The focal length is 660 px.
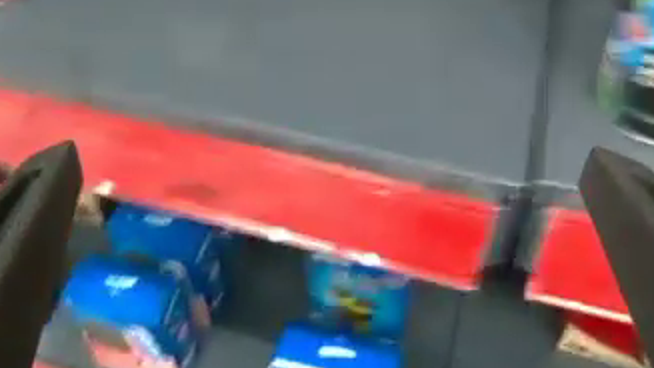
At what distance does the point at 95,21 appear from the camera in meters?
0.336

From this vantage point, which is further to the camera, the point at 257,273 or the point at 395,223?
the point at 257,273

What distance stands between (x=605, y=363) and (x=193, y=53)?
0.498 m

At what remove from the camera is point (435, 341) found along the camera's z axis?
0.637m

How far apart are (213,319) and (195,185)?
1.171 feet

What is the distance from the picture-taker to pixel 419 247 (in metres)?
0.275

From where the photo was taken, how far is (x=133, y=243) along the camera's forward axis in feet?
1.832

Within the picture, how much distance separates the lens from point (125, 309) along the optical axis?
0.511 metres

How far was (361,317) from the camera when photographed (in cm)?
60.5

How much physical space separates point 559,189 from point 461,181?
0.121 ft

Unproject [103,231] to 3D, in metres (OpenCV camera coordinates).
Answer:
(-0.244, 0.051, 0.700)

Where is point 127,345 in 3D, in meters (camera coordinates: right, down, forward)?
(-0.169, 0.136, 0.542)

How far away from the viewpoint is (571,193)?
0.844 ft

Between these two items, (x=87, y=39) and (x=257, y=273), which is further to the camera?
(x=257, y=273)

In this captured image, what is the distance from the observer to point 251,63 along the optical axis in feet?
1.027

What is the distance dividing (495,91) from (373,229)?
0.273 ft

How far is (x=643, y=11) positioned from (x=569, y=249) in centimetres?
9.1

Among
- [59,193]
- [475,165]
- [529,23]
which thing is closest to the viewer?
[59,193]

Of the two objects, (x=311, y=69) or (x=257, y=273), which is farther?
(x=257, y=273)

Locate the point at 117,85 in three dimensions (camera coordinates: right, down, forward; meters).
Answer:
(-0.100, -0.047, 0.305)

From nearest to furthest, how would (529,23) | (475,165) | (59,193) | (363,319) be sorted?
(59,193)
(475,165)
(529,23)
(363,319)

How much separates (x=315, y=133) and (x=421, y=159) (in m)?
0.047

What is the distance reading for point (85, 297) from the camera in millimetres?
518
